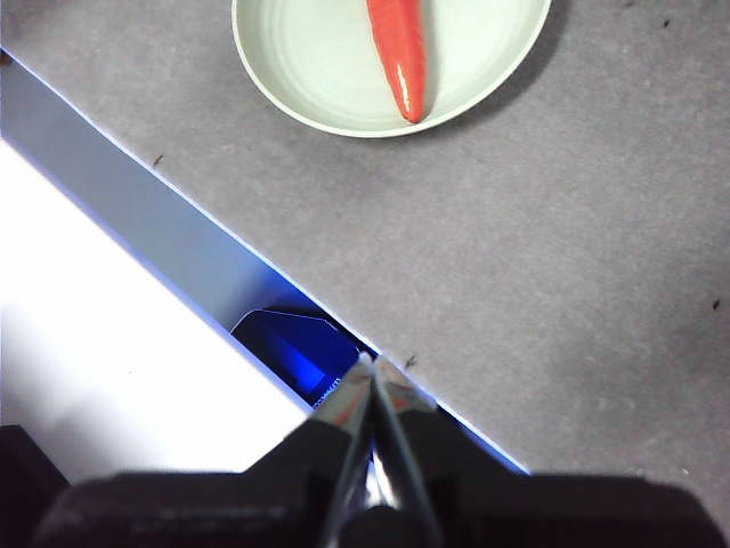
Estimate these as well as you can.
The camera sees the green plate at [318, 81] at a depth of 338 mm.
Looking through the camera, pixel [507, 200] is about 301 mm away.
The direct distance between the green plate at [318, 81] and pixel [441, 400] works out to 216 mm.
From pixel [497, 344] to pixel [507, 200] it is 84 mm.
Measured from the camera, pixel [347, 461] is 87 mm away.
The image puts pixel [303, 209] at a depth of 326 mm.
Relative to the camera, pixel [497, 344] sits at a depth of 287 mm.
